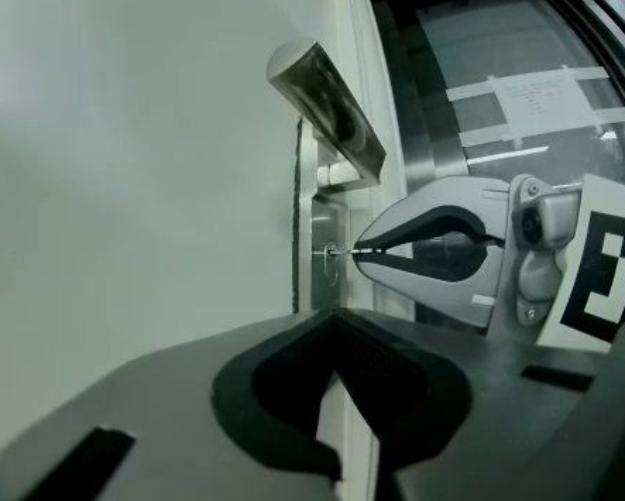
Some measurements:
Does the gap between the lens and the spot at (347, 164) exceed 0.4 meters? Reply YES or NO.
NO

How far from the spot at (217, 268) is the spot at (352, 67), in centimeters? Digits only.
32.0

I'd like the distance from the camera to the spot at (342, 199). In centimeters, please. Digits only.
20.2

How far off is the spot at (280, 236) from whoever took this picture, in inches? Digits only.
5.9

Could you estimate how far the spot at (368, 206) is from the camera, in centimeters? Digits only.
22.6

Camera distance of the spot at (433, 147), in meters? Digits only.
0.522

